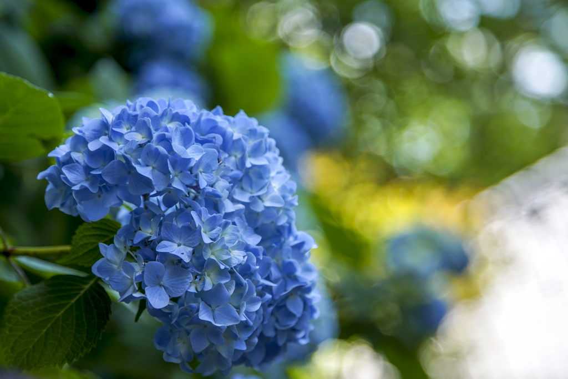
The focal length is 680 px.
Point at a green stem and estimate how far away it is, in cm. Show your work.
Pixel: (37, 251)
Edges: (4, 252), (70, 249)
Size in the image = sqrt((70 - 4)**2 + (252 - 249)**2) = 66 px
True size ~ 4.0 cm
Depth = focal length * true size / size in the image = 680 * 4.0 / 66 = 41.2 cm
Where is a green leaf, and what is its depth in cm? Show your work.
Pixel: (242, 67)
Edges: (221, 8), (257, 112)
Size in the image = sqrt((257 - 221)**2 + (112 - 8)**2) = 110 px
True size ~ 11.8 cm
Depth = focal length * true size / size in the image = 680 * 11.8 / 110 = 72.9 cm
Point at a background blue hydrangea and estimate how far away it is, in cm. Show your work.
Pixel: (306, 109)
Edges: (294, 168), (306, 58)
Size in the image = sqrt((306 - 294)**2 + (168 - 58)**2) = 111 px
True size ~ 13.8 cm
Depth = focal length * true size / size in the image = 680 * 13.8 / 111 = 84.5 cm
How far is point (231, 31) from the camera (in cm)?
76.2
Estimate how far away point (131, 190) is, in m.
0.379
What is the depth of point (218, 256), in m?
0.377
